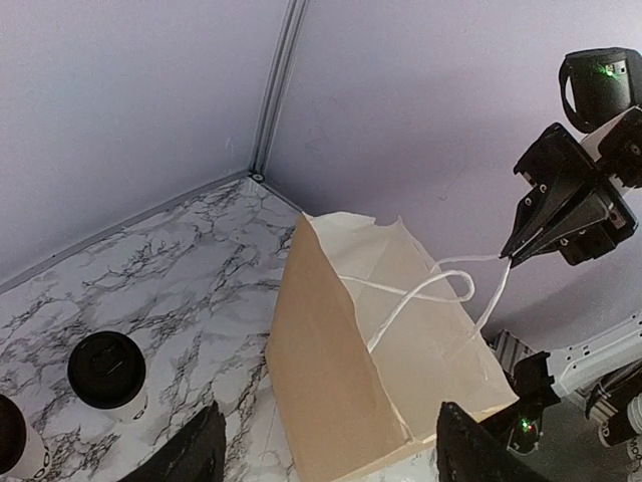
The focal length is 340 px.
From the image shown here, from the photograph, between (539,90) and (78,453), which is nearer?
(78,453)

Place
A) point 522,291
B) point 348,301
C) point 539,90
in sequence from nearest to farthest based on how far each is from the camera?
point 348,301 → point 539,90 → point 522,291

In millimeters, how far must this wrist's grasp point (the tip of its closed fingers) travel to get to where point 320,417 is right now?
226

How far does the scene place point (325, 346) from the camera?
28.1 cm

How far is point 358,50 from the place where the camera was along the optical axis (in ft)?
1.97

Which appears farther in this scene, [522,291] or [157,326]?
[522,291]

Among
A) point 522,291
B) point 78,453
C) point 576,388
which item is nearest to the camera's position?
point 78,453

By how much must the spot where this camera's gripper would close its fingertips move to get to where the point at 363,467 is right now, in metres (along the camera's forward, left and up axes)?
(0.132, -0.027, -0.118)

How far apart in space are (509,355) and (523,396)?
0.767 ft

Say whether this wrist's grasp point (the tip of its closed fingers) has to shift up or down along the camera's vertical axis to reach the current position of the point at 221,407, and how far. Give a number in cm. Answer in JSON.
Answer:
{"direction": "down", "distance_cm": 15.9}

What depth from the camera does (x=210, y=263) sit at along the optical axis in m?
0.58

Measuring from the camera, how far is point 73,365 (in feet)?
0.87

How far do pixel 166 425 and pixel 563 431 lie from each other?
2.332 ft

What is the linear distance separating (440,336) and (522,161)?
158 millimetres

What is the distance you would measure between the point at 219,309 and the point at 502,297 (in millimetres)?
561

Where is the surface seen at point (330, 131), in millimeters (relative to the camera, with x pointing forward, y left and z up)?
(714, -7, 256)

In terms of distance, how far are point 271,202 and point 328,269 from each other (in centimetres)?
51.3

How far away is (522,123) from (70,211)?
0.80 m

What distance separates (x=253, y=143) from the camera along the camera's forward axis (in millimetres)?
807

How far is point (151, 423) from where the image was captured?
354 mm

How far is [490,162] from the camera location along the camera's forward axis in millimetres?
555

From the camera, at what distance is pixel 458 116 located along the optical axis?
55.3 cm

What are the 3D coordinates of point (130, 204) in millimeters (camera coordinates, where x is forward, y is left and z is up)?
(589, 388, 86)

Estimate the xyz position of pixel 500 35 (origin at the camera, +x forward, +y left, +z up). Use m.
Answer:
(0.445, -0.292, 0.358)

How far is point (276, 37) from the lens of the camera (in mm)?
639

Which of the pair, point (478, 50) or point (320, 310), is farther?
point (478, 50)

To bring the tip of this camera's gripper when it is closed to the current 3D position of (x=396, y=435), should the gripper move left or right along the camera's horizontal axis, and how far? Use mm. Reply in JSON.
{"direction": "right", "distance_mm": 42}
